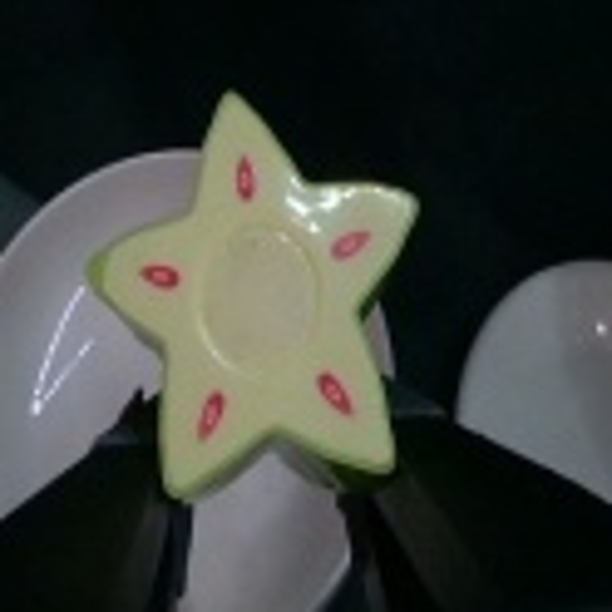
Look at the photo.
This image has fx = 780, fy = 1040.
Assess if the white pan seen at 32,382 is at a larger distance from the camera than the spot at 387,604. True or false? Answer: True
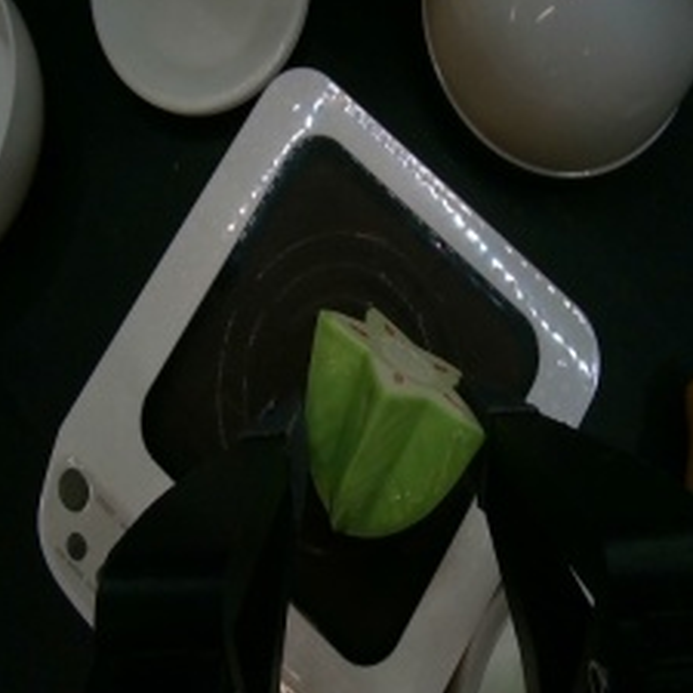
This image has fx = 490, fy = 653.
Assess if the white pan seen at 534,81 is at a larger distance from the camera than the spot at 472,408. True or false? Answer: True
